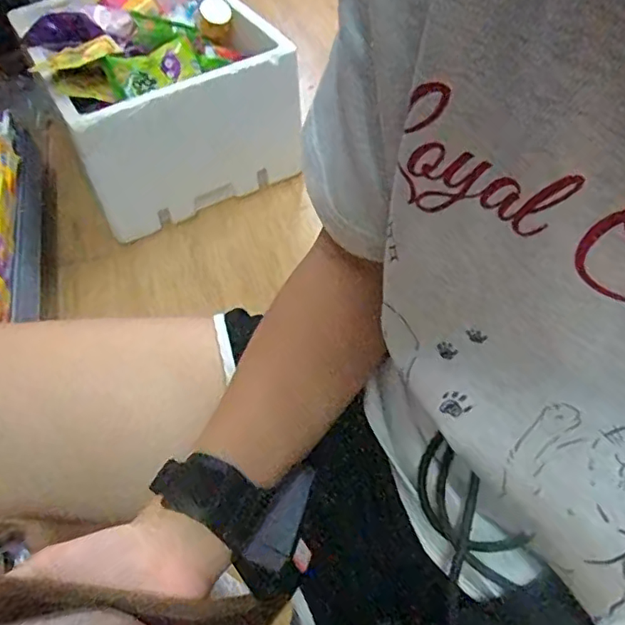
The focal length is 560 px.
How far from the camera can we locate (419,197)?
248mm

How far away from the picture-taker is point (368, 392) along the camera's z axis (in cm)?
37.2

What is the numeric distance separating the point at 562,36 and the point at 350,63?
111mm

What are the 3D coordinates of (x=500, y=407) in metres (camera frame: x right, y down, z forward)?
(0.080, 0.041, 0.247)

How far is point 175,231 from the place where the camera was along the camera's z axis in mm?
1148

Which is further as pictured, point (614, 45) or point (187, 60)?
point (187, 60)

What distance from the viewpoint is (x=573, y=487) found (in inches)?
8.53

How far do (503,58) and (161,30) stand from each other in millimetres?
1147

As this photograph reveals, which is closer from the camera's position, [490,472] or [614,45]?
[614,45]

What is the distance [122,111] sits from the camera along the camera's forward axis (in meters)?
0.968

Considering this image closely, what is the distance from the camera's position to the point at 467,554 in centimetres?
29.0

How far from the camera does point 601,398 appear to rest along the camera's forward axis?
0.722ft

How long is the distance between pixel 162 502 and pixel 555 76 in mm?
276

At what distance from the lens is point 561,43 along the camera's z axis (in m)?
0.189

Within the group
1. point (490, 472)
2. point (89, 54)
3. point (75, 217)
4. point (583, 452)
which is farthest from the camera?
point (75, 217)

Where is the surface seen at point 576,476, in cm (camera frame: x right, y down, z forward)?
(9.8, 6.1, 21.7)

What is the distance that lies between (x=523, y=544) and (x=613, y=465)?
98 mm

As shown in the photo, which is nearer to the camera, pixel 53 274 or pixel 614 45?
pixel 614 45

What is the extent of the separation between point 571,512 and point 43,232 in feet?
3.550

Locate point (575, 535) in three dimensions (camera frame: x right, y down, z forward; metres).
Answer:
(0.098, 0.083, 0.217)

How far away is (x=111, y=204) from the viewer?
103.4cm

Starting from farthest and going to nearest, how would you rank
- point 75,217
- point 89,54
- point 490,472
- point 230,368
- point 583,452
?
point 75,217
point 89,54
point 230,368
point 490,472
point 583,452

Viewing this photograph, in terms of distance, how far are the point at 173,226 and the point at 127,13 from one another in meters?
0.479
